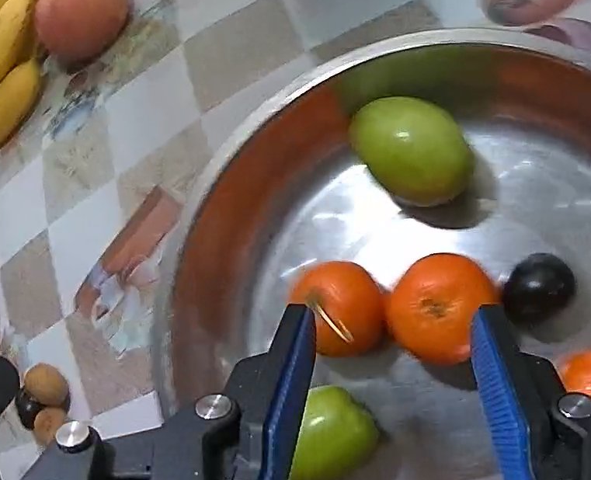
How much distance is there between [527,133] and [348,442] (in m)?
0.14

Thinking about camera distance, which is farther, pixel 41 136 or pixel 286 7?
pixel 41 136

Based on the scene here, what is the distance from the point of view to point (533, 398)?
74 millimetres

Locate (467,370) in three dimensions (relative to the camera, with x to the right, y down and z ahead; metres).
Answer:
(0.064, 0.051, 0.170)

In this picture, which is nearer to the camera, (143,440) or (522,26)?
(143,440)

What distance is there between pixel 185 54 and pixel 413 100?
0.530ft

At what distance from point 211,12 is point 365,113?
15.4 cm

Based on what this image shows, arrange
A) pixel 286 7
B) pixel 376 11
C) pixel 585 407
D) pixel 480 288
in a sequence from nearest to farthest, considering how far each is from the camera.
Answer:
pixel 585 407, pixel 480 288, pixel 376 11, pixel 286 7

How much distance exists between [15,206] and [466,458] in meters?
0.33

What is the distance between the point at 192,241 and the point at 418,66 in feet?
0.39

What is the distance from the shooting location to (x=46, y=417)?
233mm

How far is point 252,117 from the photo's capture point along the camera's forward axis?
196 millimetres

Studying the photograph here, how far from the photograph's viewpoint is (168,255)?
20.0cm

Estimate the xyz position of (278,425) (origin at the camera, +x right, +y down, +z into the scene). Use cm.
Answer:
(-0.4, 3.3, 8.2)

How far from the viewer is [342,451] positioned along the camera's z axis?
0.16 m

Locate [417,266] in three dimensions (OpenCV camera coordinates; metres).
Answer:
(0.041, 0.009, 0.158)

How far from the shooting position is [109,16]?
0.29 meters

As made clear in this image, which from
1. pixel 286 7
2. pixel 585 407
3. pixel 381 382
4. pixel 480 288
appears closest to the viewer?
pixel 585 407

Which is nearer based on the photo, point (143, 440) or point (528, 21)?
point (143, 440)

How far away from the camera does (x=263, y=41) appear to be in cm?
24.6

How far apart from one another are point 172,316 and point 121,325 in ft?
0.22

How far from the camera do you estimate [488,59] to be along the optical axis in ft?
0.54

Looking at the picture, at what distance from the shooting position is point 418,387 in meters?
0.18
